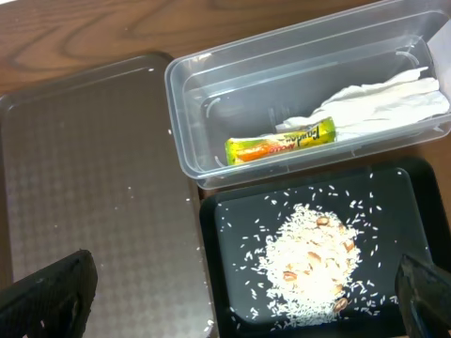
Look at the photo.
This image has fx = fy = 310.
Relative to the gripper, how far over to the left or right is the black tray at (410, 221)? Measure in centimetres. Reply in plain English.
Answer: Approximately 19.9 centimetres to the right.
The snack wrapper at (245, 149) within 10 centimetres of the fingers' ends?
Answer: No.
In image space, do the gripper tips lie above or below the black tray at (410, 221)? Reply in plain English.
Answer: In the photo, the gripper tips are below the black tray at (410, 221).
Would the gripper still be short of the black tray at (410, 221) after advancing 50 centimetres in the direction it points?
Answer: No.
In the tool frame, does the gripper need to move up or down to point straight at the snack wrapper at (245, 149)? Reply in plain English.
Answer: The gripper should go down.
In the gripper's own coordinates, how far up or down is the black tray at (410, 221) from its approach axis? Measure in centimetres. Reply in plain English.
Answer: Shift 13.7 centimetres down.
